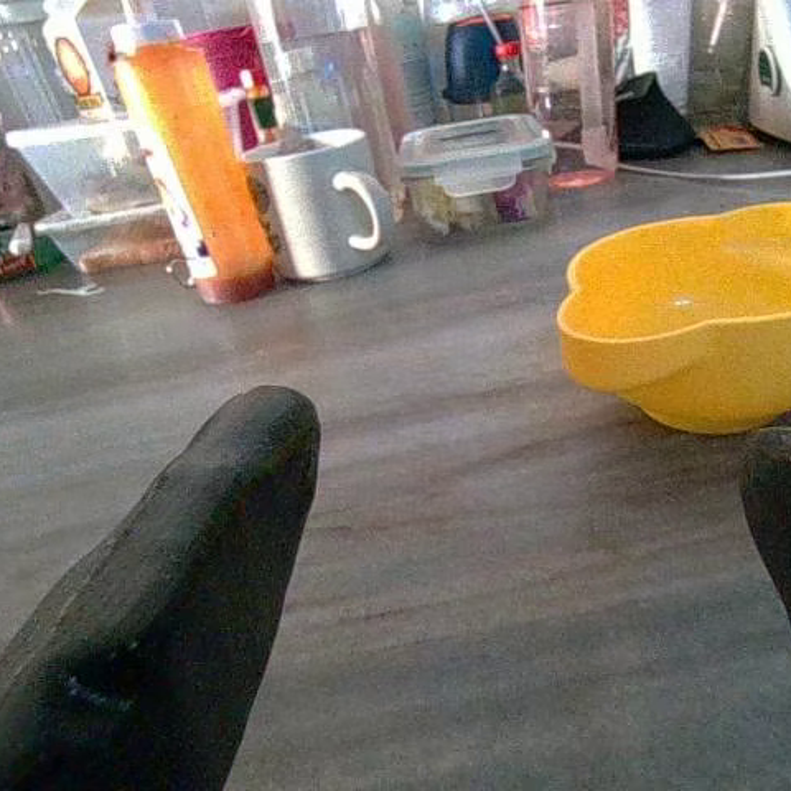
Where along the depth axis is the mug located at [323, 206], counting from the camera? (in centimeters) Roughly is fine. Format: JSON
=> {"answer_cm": 43}
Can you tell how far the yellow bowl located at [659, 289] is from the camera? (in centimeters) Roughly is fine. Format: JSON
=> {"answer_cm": 28}
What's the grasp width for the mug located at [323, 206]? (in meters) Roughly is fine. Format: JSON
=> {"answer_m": 0.08}
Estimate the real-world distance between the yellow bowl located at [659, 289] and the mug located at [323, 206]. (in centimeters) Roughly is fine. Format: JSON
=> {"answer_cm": 25}
